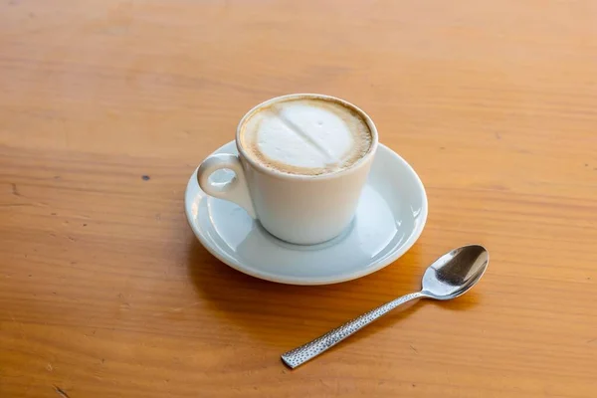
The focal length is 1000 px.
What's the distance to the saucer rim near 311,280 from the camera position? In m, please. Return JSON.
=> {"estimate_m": 0.573}
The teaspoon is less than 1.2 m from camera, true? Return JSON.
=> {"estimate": true}
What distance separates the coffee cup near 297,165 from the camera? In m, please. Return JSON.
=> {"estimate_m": 0.581}
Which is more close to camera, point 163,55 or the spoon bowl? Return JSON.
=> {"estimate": "spoon bowl"}
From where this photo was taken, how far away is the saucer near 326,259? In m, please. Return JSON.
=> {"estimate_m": 0.604}
